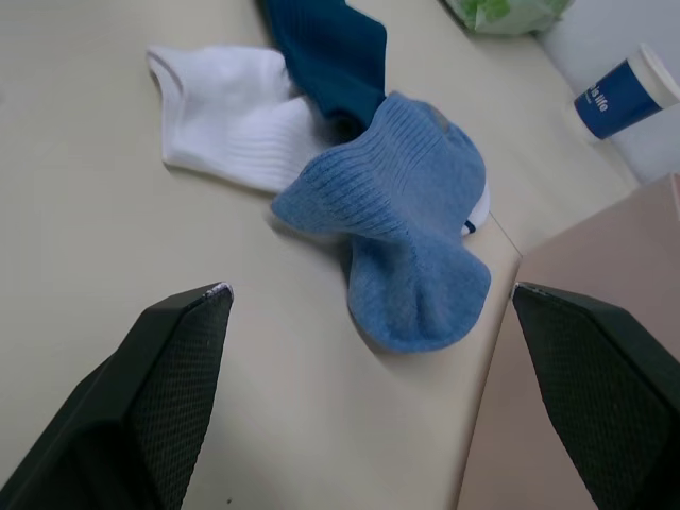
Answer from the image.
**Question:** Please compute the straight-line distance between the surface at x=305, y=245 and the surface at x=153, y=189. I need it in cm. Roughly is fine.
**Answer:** 6 cm.

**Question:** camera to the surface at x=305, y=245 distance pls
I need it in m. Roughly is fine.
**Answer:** 0.18 m.

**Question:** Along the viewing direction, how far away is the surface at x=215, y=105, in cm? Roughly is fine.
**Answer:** 18 cm.

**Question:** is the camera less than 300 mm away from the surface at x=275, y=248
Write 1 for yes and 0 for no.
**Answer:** 1

